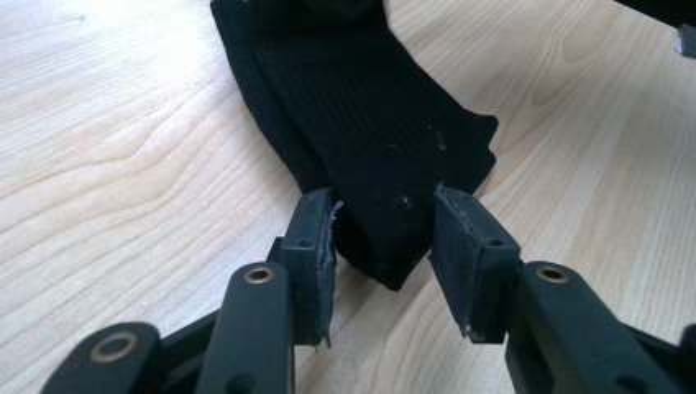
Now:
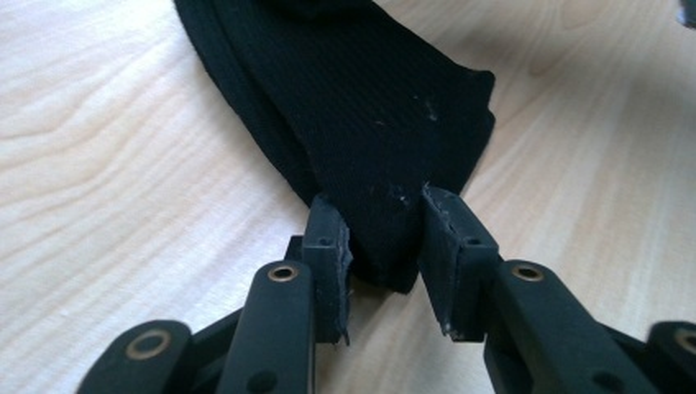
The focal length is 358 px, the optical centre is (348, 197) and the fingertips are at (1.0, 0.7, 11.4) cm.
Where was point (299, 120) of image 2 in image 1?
[320, 140]
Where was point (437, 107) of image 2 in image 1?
[446, 140]
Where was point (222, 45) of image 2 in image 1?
[257, 80]
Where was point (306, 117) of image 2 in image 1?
[326, 138]
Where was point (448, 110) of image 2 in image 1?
[455, 144]
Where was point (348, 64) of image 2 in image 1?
[370, 99]
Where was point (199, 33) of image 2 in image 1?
[238, 72]
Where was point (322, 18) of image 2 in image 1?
[347, 59]
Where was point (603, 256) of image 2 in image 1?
[600, 266]
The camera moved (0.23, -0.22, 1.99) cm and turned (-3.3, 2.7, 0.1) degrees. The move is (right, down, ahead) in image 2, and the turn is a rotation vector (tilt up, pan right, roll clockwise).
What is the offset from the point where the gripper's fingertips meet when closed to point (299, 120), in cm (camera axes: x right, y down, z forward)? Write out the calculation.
Match in image 1: (320, 140)
Lens distortion: small
Without the rotation = (320, 140) rotated by (3.3, -2.7, -0.1) degrees = (302, 118)
Disparity in x = 302 - 299 = 3 px, too small to triangulate
Estimated depth ≈ 11.1 cm
Right of the camera = (x - centre x) * depth / focal length = (299 - 348) * 11.1 / 358 = -1.5 cm
Down from the camera = (y - centre y) * depth / focal length = (120 - 197) * 11.1 / 358 = -2.4 cm
Offset = (right, down, depth) - fingertips = (-1.5, -2.4, 11.1) - (1.0, 0.7, 11.4) = (-2.5, -3.1, -0.3) cm
Between the fingers? no
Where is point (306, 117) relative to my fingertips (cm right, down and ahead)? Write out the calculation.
Match in image 1: (326, 138)
Lens distortion: small
Without the rotation = (326, 138) rotated by (3.3, -2.7, -0.1) degrees = (309, 116)
Disparity in x = 309 - 306 = 3 px, too small to triangulate
Estimated depth ≈ 11.3 cm
Right of the camera = (x - centre x) * depth / focal length = (306 - 348) * 11.3 / 358 = -1.3 cm
Down from the camera = (y - centre y) * depth / focal length = (117 - 197) * 11.3 / 358 = -2.5 cm
Offset = (right, down, depth) - fingertips = (-1.3, -2.5, 11.3) - (1.0, 0.7, 11.4) = (-2.3, -3.2, -0.1) cm
Between the fingers? no
